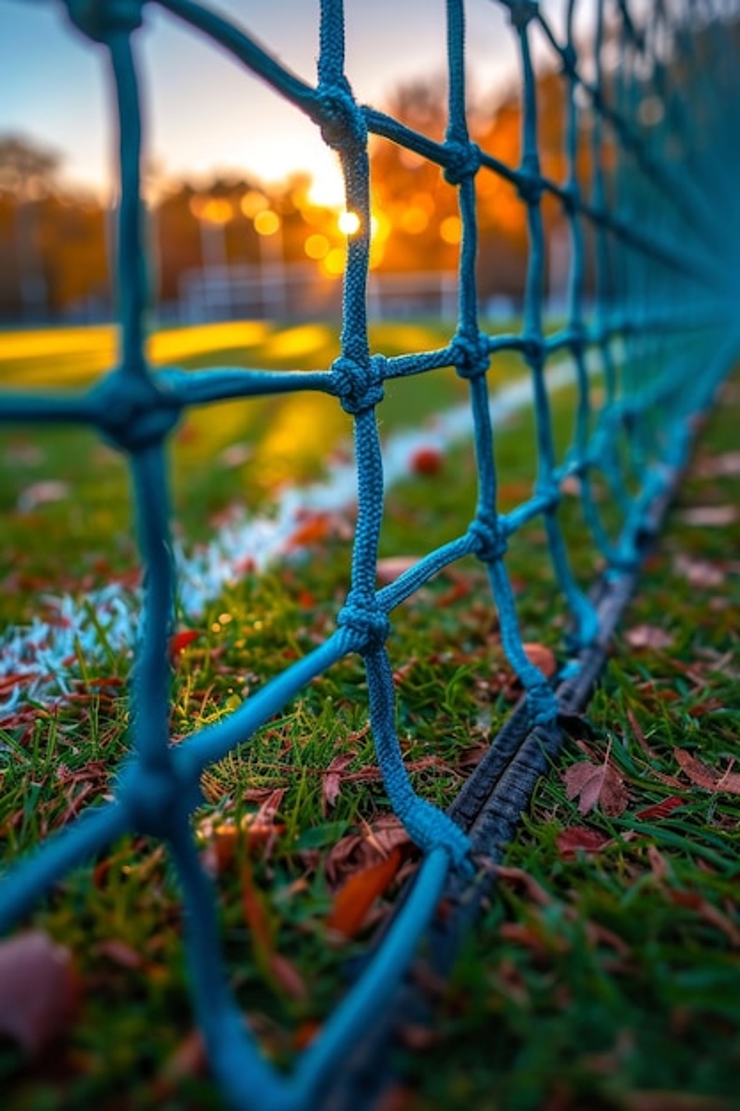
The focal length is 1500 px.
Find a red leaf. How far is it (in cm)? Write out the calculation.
Location: (361, 895)
Opposite edges: (332, 929), (398, 849)
Span in pixels = √((398 − 332)² + (929 − 849)²) = 104 px
Actual span ≈ 2.7 cm
Depth = focal length × actual span ÷ span in pixels = 1500 × 2.7 ÷ 104 = 38.9 cm
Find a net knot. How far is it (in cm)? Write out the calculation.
Location: (135, 410)
Opposite edges: (91, 394), (176, 423)
Span in pixels = √((176 − 91)² + (423 − 394)²) = 90 px
Actual span ≈ 2.0 cm
Depth = focal length × actual span ÷ span in pixels = 1500 × 2.0 ÷ 90 = 33.3 cm
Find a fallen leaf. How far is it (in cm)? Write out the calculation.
Location: (267, 939)
Opposite edges: (242, 868), (293, 998)
Span in pixels = √((293 − 242)² + (998 − 868)²) = 140 px
Actual span ≈ 3.4 cm
Depth = focal length × actual span ÷ span in pixels = 1500 × 3.4 ÷ 140 = 36.4 cm
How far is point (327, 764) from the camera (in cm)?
46.7
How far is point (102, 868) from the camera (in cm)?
39.7
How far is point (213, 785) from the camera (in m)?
0.447
